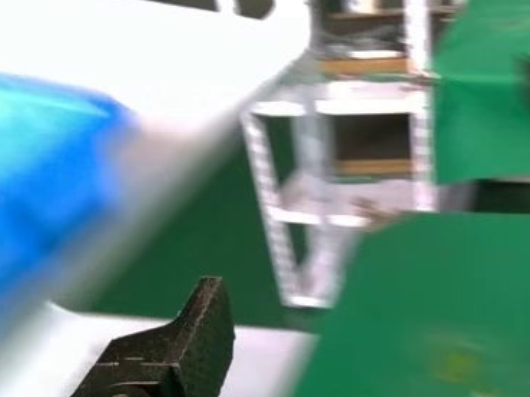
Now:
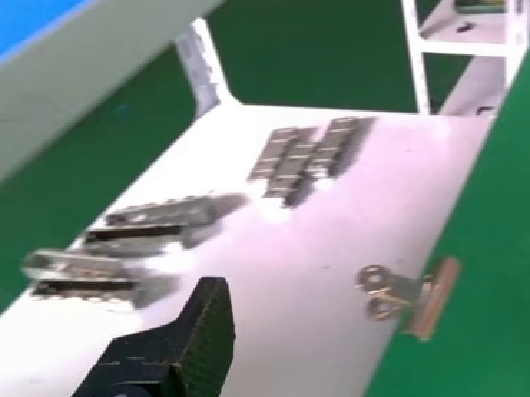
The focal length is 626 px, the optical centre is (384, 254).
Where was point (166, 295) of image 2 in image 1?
out of view
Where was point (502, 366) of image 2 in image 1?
out of view
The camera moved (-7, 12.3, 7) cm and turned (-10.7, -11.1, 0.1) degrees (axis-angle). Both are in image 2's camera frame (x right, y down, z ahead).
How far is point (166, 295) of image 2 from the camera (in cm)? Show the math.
Same point in image 1: out of view, so can't triangulate
Depth ≈ 69.5 cm
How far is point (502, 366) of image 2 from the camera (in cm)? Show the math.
Same point in image 1: out of view, so can't triangulate
Depth ≈ 43.9 cm
